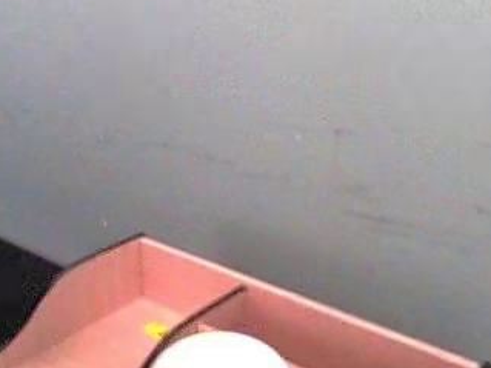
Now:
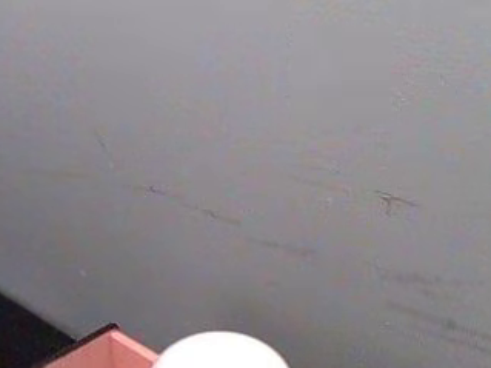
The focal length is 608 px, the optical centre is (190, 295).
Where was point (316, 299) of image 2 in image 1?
[290, 216]
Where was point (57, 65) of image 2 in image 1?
[93, 54]
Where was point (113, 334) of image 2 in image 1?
[142, 240]
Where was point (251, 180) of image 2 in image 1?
[242, 130]
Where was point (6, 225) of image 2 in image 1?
[40, 192]
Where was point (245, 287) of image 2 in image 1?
[238, 215]
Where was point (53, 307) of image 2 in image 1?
[77, 260]
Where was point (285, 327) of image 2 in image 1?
[268, 242]
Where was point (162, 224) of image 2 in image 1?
[174, 173]
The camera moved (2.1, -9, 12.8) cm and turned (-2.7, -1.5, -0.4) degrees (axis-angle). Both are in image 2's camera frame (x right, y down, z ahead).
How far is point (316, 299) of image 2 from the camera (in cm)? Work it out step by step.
Same point in image 1: (290, 216)
Lens distortion: small
With the camera's turn undone = (290, 216) rotated by (2.7, 1.5, 0.4) degrees = (308, 187)
Disparity in y = 187 - 299 = -112 px
Pixels from centre = 187 - 295 = -108 px
Depth = (focal length · move down - pixels from centre · move ahead) / disparity = (608 · (-9) - (-108) · 12.8) / (-112) = (-5472 - (-1382.4)) / (-112) = -4089.6 / (-112) = 36.5 cm
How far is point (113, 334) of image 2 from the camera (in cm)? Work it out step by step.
Same point in image 1: (142, 240)
Lens distortion: small
With the camera's turn undone = (142, 240) rotated by (2.7, 1.5, 0.4) degrees = (158, 211)
Disparity in y = 211 - 334 = -123 px
Pixels from centre = 211 - 295 = -84 px
Depth = (focal length · move down - pixels from centre · move ahead) / disparity = (608 · (-9) - (-84) · 12.8) / (-123) = (-5472 - (-1075.2)) / (-123) = -4396.8 / (-123) = 35.7 cm
